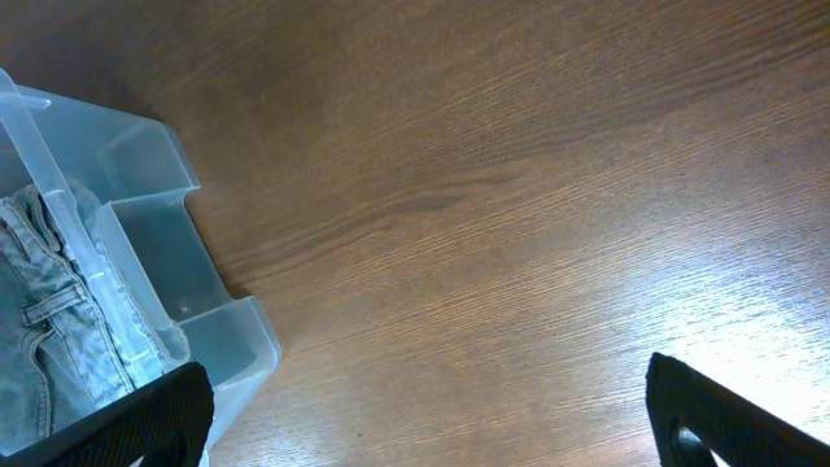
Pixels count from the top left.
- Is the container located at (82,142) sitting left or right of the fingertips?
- In this image, the container sits on the gripper's left.
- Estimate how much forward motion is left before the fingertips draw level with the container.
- Along the gripper's pointing direction, the container lies ahead of the fingertips by 25.1 centimeters.
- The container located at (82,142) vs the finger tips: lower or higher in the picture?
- In the picture, the container located at (82,142) appears higher than the finger tips.
